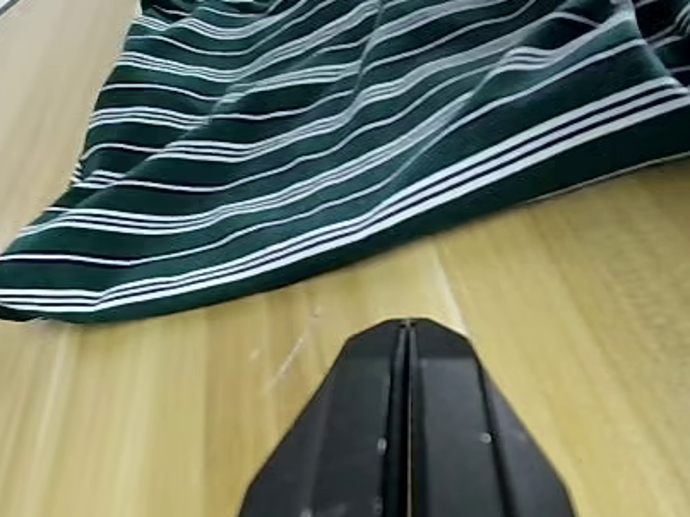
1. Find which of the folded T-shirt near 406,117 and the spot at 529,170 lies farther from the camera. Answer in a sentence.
As for the folded T-shirt near 406,117 and the spot at 529,170, the farther away is the folded T-shirt near 406,117.
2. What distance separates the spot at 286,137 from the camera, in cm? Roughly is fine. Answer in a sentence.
From the viewpoint of this photo, the spot at 286,137 is 24 centimeters away.
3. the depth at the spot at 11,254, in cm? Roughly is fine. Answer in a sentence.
The depth of the spot at 11,254 is 25 centimeters.
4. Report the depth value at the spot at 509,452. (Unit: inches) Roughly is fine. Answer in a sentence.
In this image, the depth of the spot at 509,452 is roughly 2 inches.
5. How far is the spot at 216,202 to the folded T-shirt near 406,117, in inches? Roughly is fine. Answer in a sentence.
The 3D distance between the spot at 216,202 and the folded T-shirt near 406,117 comes to 4 inches.
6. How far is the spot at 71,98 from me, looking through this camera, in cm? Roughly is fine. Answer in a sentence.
Looking through the camera, the spot at 71,98 is about 44 centimeters away.
